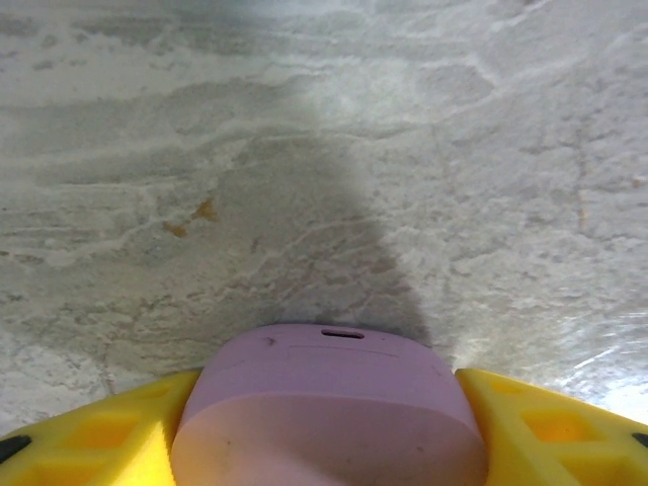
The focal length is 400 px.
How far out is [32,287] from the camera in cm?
8.3

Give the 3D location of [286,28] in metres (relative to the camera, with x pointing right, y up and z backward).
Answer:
(-0.006, 0.035, -0.064)

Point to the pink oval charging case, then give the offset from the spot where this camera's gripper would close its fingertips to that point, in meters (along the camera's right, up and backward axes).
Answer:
(326, 405), offset (-0.001, 0.009, 0.028)

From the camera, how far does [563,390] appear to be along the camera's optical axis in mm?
101

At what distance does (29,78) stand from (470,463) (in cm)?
10.2

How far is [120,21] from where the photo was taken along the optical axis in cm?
6.3

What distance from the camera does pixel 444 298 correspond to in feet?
0.29

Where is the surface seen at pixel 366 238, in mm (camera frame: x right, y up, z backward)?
(8, 1, -80)

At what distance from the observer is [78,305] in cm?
8.6

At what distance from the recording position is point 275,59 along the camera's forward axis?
66 millimetres

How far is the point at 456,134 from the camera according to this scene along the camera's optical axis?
0.236 feet

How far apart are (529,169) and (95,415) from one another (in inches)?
3.66

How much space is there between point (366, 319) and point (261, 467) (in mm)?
36

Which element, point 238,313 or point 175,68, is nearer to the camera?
point 175,68

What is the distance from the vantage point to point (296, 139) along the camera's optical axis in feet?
0.23

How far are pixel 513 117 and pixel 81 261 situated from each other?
8.9 cm

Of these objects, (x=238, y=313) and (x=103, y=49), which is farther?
(x=238, y=313)
